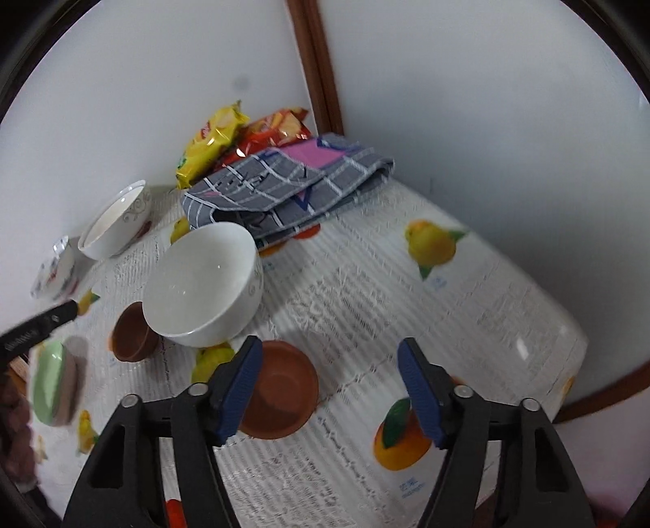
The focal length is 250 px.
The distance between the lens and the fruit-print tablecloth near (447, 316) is 7.4 inches.
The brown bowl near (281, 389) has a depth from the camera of 6.3 inches.
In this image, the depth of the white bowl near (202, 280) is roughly 9.2 inches.
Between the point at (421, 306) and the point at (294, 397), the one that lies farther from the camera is the point at (421, 306).
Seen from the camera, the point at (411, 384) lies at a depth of 3.5 inches.
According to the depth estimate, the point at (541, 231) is 9.9 inches from the camera.
